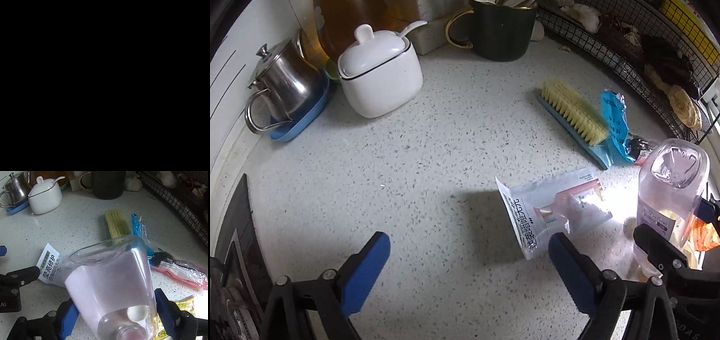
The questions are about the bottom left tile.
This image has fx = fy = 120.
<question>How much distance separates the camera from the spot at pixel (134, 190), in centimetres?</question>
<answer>29.7 centimetres</answer>
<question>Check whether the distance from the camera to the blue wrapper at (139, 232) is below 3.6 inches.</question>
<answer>No</answer>
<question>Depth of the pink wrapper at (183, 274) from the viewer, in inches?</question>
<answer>6.1 inches</answer>
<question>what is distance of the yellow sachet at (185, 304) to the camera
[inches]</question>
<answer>5.6 inches</answer>
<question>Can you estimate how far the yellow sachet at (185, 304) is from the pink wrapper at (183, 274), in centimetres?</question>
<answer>5.2 centimetres</answer>
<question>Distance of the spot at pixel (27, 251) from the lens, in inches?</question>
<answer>8.2 inches</answer>
